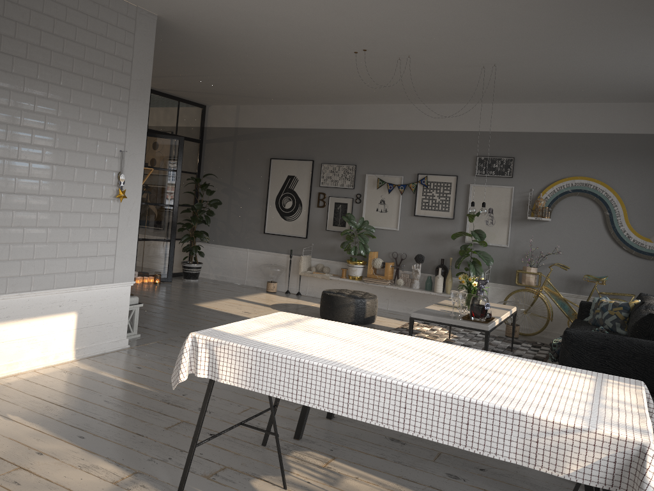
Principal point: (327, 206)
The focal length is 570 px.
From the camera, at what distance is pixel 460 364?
8.15 feet

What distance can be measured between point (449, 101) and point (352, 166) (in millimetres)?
1733

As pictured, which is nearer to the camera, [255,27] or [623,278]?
[255,27]

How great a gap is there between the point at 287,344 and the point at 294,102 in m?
6.74

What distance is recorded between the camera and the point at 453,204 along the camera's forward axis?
7.81 m

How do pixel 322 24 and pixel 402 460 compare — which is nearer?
pixel 402 460

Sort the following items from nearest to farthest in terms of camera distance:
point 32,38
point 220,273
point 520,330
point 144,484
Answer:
point 144,484
point 32,38
point 520,330
point 220,273

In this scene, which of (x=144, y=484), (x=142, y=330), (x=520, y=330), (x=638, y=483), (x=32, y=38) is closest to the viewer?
(x=638, y=483)

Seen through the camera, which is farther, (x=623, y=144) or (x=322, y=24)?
(x=623, y=144)

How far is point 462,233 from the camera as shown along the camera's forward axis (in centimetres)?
756

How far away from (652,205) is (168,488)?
20.6ft

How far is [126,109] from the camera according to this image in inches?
191

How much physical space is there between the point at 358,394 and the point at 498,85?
17.2 ft

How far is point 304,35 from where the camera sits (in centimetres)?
530

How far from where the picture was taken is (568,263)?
281 inches

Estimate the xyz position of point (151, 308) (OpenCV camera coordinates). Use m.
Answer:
(-2.14, 1.23, 6.86)

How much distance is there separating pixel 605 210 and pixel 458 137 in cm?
210

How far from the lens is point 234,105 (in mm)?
9634

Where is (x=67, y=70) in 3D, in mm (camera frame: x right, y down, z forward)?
(-1990, -1043, 4331)

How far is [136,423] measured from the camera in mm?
3447

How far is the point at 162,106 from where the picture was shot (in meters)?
9.05

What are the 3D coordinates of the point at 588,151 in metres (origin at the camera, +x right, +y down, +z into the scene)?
(3.27, -0.69, 7.07)

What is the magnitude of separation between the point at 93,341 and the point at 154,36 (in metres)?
2.71
